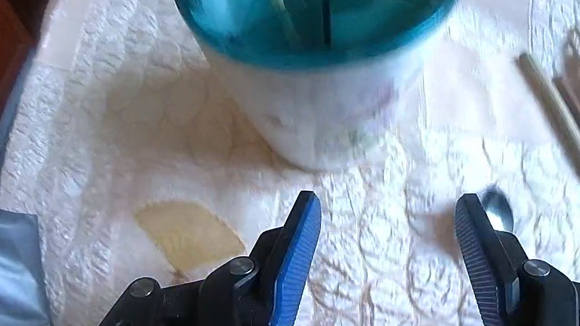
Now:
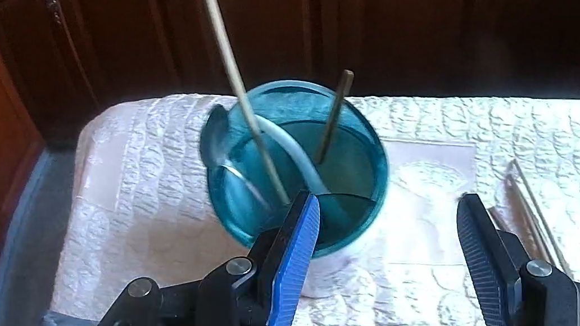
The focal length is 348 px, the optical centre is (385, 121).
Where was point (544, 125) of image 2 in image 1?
out of view
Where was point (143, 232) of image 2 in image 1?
[100, 91]
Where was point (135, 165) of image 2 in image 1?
[102, 10]
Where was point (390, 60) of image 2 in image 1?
out of view
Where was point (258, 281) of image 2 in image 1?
on the gripper
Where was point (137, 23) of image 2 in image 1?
out of view
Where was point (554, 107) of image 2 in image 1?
out of view
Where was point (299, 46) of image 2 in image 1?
out of view
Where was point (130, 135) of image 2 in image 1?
out of view
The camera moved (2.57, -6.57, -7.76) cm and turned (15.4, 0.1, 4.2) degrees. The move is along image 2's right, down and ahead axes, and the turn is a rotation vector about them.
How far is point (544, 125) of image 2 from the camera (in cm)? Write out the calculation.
Same point in image 1: out of view, so can't triangulate
Estimated depth ≈ 38.2 cm
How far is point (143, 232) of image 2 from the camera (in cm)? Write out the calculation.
Same point in image 1: (100, 91)
Lens distortion: too large to triangulate
Estimated depth ≈ 27.4 cm
